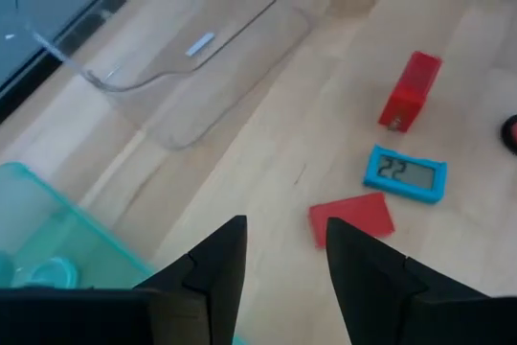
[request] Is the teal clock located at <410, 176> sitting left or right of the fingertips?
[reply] Right
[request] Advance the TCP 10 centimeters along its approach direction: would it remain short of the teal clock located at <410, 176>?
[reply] Yes
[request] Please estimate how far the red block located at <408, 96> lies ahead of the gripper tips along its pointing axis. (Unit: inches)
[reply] 7 inches
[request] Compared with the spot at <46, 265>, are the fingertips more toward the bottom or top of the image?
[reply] Top
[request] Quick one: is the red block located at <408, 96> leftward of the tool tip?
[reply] No
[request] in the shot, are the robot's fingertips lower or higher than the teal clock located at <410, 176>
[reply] Lower
